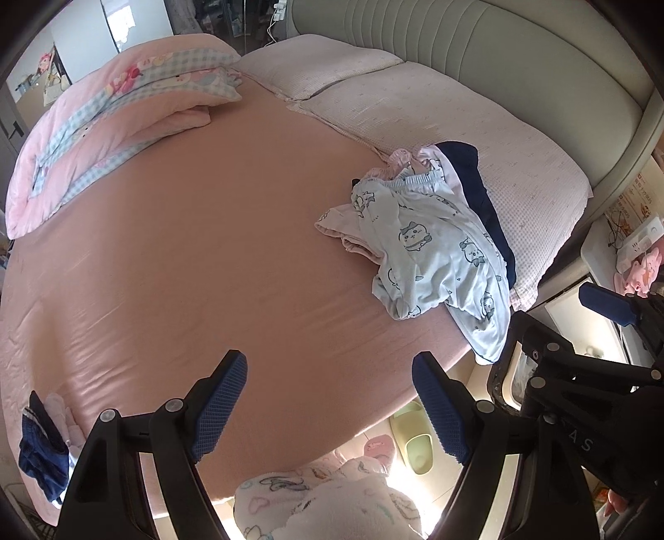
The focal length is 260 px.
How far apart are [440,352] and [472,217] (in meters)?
0.181

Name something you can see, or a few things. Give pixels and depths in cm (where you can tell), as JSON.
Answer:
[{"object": "folded pink quilt", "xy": [103, 125]}, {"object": "pink sheet", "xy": [187, 249], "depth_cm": 37.9}]

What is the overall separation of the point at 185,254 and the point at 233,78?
729mm

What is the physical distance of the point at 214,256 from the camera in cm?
37.0

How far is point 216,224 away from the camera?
39.5 cm

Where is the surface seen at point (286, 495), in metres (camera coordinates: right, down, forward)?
(-0.047, 0.234, 0.210)

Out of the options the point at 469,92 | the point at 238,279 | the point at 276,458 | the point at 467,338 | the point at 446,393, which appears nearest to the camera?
the point at 446,393

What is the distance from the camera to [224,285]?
34.7 centimetres

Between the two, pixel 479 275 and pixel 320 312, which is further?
pixel 320 312

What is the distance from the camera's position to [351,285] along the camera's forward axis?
1.113 ft

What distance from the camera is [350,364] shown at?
0.296m

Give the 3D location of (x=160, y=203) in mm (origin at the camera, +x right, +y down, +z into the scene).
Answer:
(-351, -169, 431)

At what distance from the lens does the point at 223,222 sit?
397 mm

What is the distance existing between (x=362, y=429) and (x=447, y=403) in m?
0.234

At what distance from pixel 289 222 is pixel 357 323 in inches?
7.45

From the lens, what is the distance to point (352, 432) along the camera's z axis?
0.266 m

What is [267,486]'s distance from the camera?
21.6 cm

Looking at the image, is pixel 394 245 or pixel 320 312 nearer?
pixel 394 245
